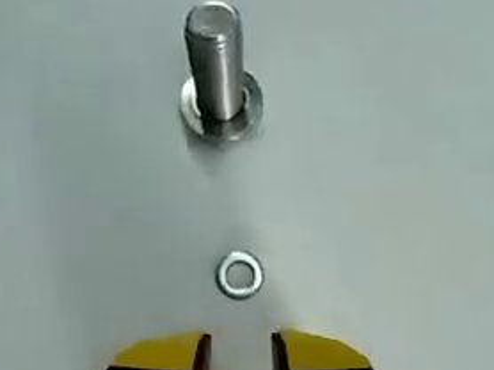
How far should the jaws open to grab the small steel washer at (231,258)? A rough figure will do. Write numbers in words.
two centimetres
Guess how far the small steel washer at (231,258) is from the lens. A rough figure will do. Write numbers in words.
fifteen centimetres
